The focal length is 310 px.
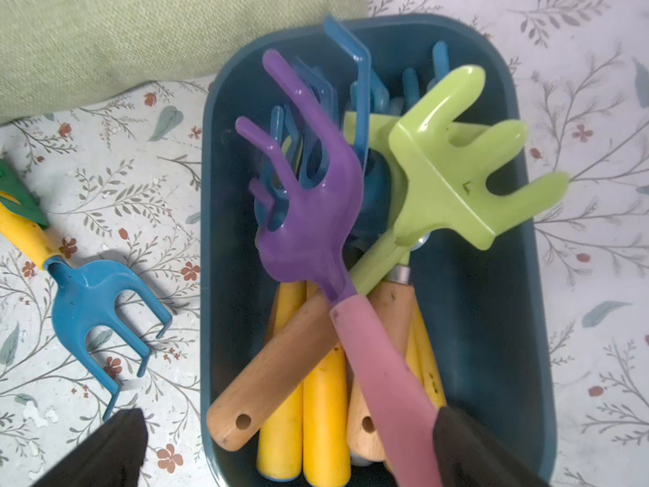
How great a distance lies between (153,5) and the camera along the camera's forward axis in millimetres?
160

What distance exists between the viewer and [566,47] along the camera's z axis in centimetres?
24.7

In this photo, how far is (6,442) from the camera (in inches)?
8.23

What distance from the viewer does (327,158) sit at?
0.518 feet

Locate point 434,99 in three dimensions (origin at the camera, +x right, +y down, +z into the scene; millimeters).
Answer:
(48, -60, 148)

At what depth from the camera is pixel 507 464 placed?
0.249ft

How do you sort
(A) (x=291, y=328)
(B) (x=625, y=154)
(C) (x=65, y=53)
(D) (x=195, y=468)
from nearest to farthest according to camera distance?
(A) (x=291, y=328) < (C) (x=65, y=53) < (D) (x=195, y=468) < (B) (x=625, y=154)

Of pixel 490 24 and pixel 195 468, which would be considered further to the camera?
pixel 490 24

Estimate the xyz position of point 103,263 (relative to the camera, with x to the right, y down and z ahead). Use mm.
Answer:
(-165, 14, 215)

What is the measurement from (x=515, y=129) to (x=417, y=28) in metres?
0.08

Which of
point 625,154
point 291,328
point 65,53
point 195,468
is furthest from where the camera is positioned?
point 625,154

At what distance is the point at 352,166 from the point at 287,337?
0.252ft

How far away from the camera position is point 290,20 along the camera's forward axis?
0.596ft

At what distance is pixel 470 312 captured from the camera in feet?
0.70

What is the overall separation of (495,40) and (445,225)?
0.17 m

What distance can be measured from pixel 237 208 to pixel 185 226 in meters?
0.06

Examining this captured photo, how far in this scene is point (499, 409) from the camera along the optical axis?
7.23 inches

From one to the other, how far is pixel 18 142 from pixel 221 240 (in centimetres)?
23.0

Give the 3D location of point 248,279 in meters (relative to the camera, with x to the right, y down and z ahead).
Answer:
(-0.052, 0.023, 0.206)

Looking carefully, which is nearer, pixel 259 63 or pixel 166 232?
pixel 259 63

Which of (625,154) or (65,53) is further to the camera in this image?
(625,154)

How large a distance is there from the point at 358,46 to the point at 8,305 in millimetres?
309

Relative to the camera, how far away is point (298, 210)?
6.02 inches
